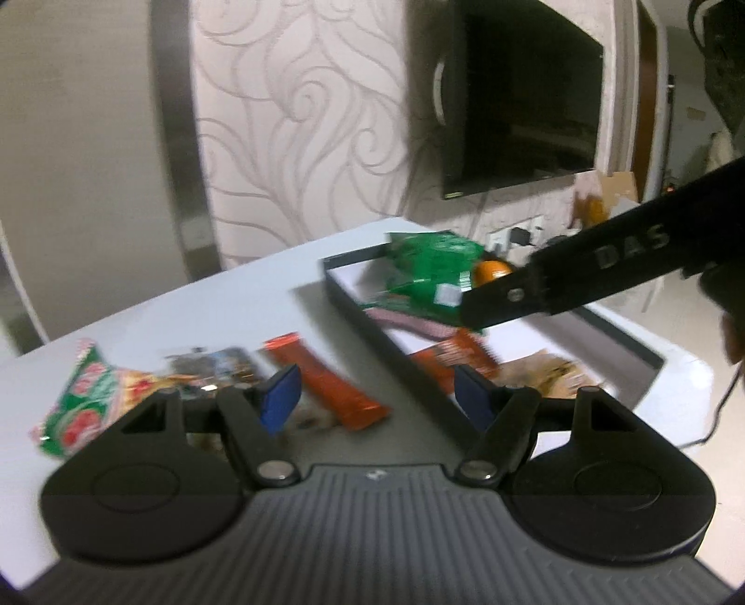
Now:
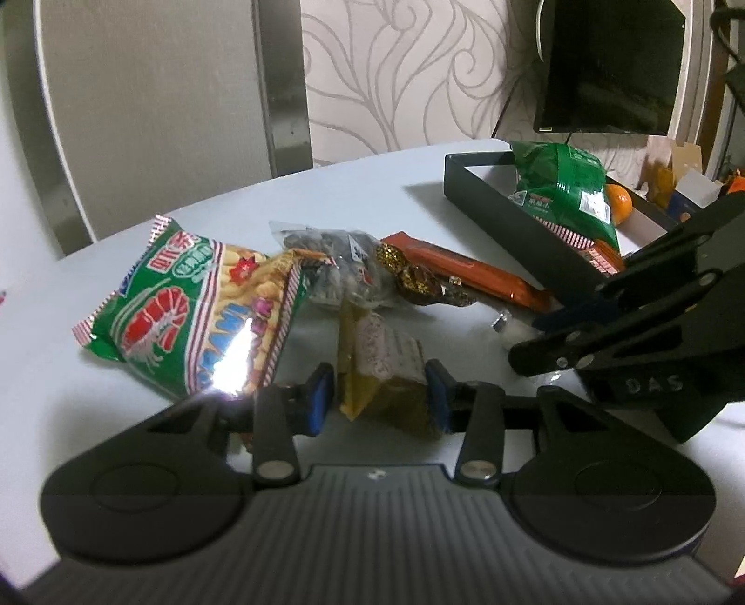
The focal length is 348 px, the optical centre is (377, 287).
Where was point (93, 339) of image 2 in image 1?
[43, 440]
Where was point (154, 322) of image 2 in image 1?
[81, 433]
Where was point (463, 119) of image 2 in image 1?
[369, 197]
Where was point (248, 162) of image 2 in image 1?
[163, 265]
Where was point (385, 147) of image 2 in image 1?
[294, 236]
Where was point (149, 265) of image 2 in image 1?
[71, 391]
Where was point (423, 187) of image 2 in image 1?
[308, 287]
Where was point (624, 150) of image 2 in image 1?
[550, 193]
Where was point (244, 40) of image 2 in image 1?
[150, 152]
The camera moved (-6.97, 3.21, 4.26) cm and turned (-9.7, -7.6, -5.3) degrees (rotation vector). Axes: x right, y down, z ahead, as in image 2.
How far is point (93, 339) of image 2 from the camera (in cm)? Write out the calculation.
Match in image 1: (43, 440)
Lens distortion: too large to triangulate
Depth by eye ≈ 14.4 cm
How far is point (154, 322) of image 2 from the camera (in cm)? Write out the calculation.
Match in image 1: (81, 433)
Lens distortion: too large to triangulate
Depth by eye ≈ 13.3 cm
